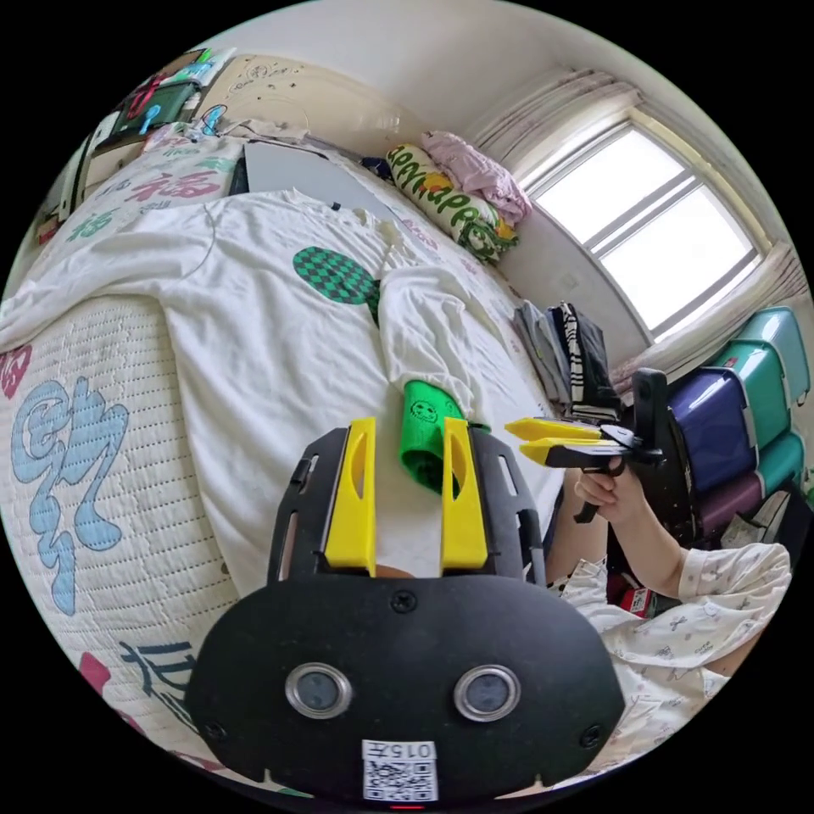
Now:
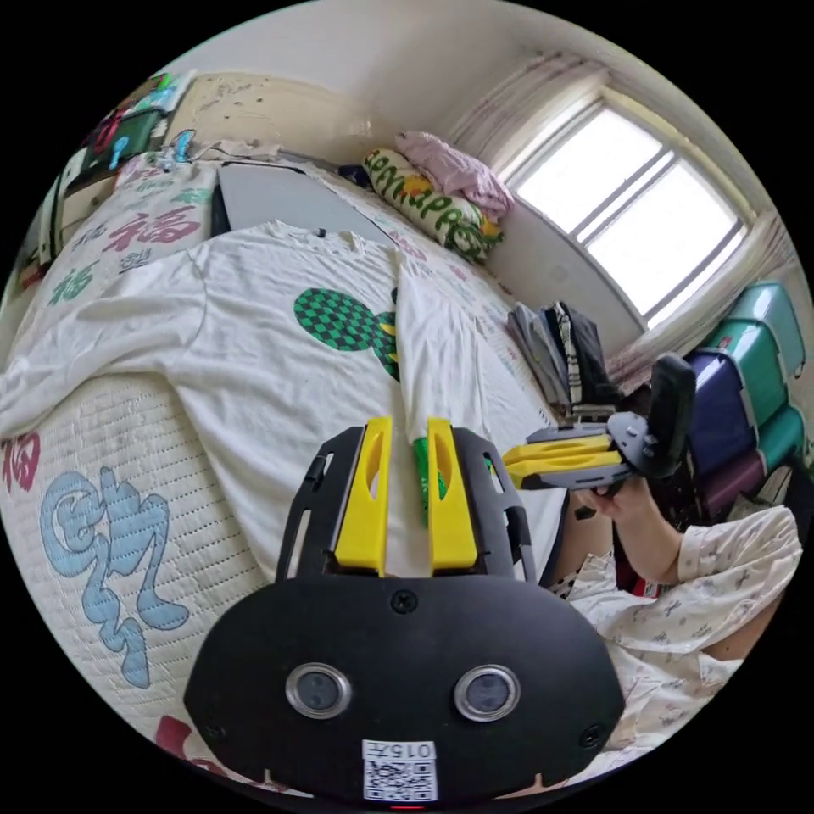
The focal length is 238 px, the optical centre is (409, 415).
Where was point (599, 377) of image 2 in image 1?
[602, 380]
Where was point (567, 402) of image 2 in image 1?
[568, 400]
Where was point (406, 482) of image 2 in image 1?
[383, 435]
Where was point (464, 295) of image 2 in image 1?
[472, 285]
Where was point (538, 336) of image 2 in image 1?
[543, 334]
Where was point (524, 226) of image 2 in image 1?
[539, 233]
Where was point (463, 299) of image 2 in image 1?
[470, 288]
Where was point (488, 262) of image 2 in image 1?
[500, 264]
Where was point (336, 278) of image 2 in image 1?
[342, 243]
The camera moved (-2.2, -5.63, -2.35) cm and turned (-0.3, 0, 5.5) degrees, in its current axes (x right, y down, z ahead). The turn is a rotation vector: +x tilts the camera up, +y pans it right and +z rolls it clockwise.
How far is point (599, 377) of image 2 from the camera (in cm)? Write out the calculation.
Match in image 1: (602, 380)
Lens distortion: too large to triangulate
Estimated depth ≈ 74.7 cm
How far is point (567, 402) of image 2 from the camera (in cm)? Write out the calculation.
Match in image 1: (568, 400)
Lens distortion: too large to triangulate
Estimated depth ≈ 75.0 cm
